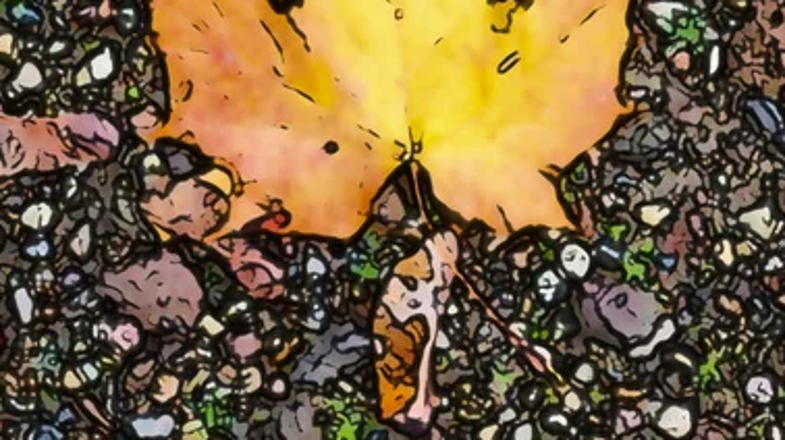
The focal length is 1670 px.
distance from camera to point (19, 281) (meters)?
About 0.359 m.
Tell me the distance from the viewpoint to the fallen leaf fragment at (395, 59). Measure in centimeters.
About 34.3 cm.
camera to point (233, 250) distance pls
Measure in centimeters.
About 36.0 cm.
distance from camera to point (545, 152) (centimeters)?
About 35.6 cm.
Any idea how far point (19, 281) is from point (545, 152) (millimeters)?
About 116 mm.
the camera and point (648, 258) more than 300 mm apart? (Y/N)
Y.
